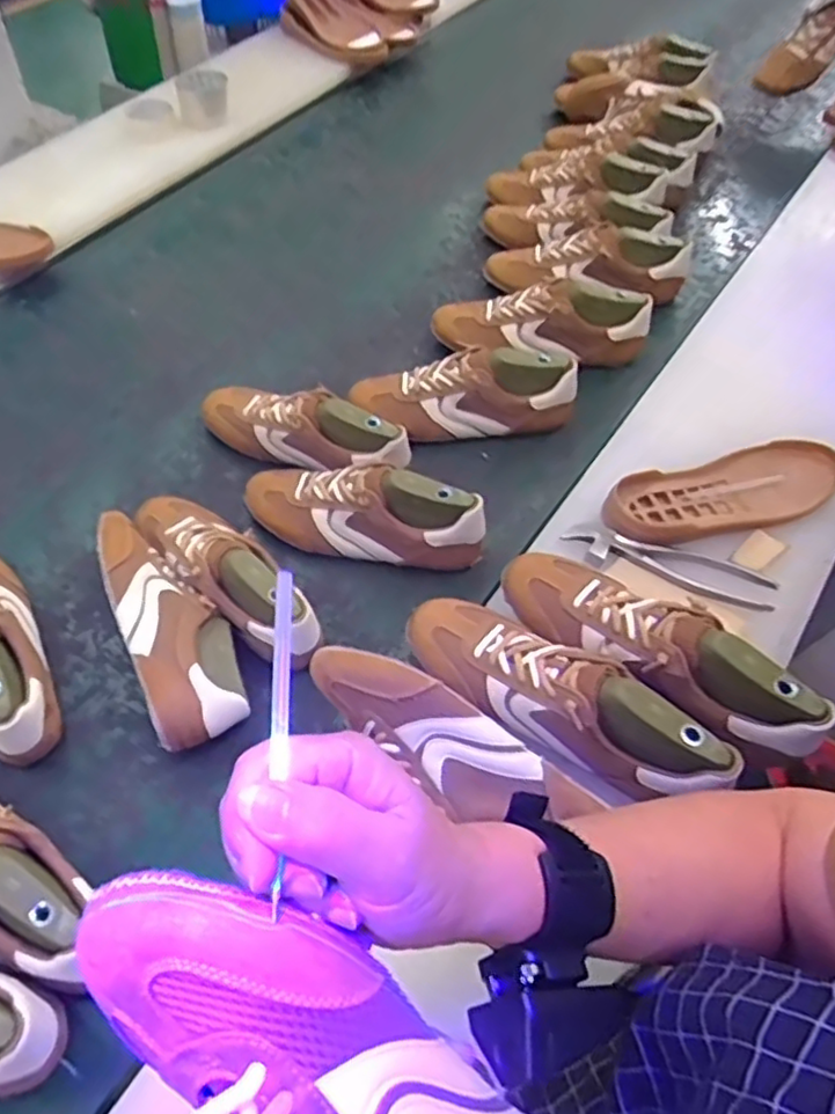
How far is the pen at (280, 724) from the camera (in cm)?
26.4
